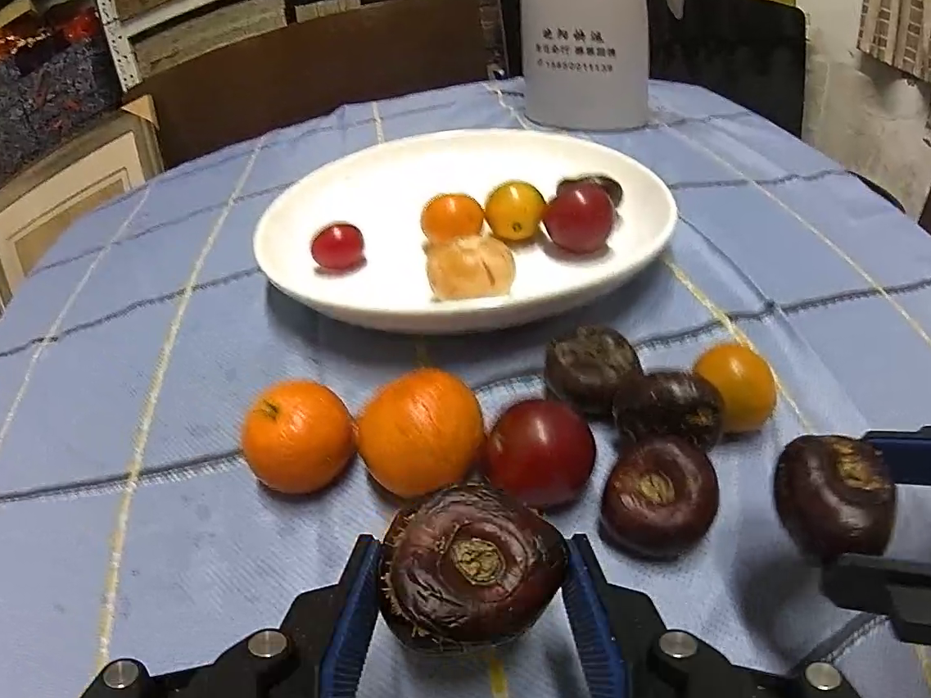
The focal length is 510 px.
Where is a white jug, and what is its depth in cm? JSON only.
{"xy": [586, 18], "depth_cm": 35.6}
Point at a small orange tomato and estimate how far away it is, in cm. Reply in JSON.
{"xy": [738, 387], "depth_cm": 17.3}
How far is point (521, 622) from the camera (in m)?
0.102
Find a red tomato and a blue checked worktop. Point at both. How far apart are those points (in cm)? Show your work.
Red tomato: at (541, 454), depth ≈ 16.1 cm
Blue checked worktop: at (69, 583), depth ≈ 16.9 cm
Difference across the image ≈ 21.8 cm
Depth difference = 16.9 - 16.1 = 0.8 cm
Distance = √(difference across the image² + depth difference²) = √(21.8² + 0.8²) = 21.8 cm
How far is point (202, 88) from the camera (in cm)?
86.6
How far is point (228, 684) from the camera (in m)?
0.063
